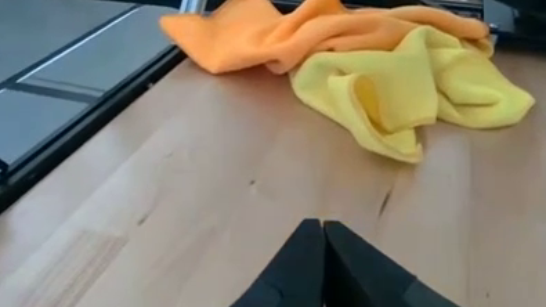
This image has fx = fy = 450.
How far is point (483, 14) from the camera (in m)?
0.491
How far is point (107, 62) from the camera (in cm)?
226.7
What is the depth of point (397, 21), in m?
0.390
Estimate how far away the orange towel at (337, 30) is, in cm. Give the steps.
Real size ≈ 32.3 cm
Edges: (165, 30), (488, 30)
Apparent size = 488 - 165 = 323 px
Distance = focal length × real size / apparent size = 450 × 32.3 / 323 = 45.0 cm
